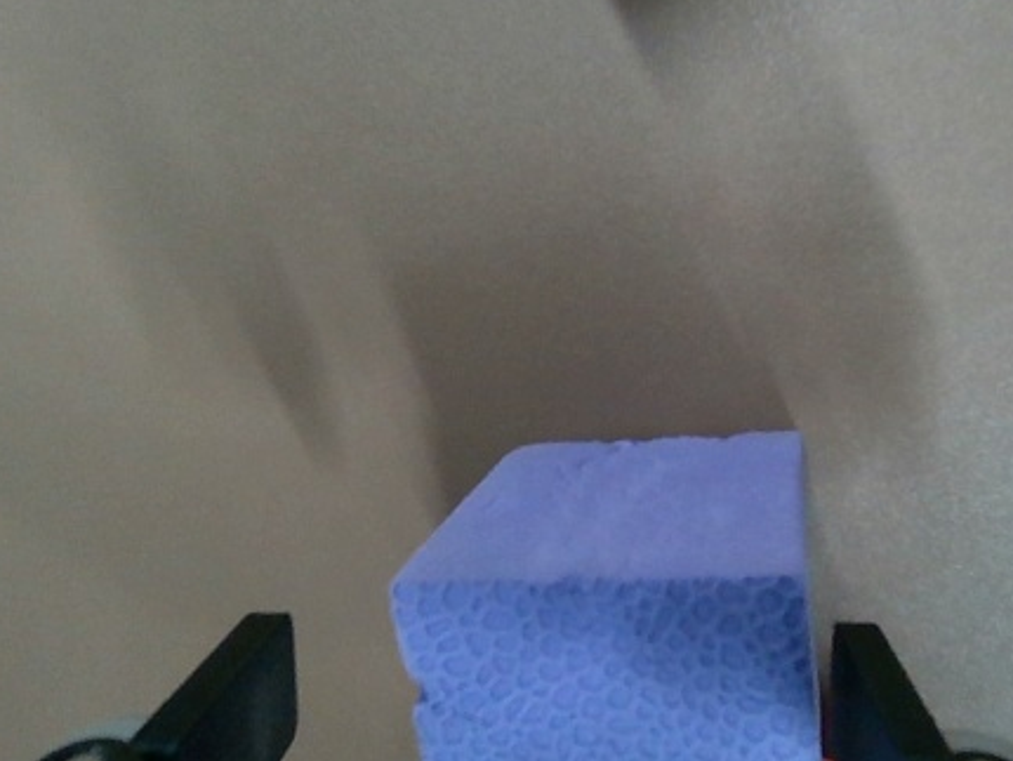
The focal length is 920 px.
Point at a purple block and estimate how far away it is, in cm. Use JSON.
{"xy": [601, 620], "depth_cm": 12.6}
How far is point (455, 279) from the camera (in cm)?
18.3
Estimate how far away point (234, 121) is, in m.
0.184
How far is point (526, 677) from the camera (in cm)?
13.0
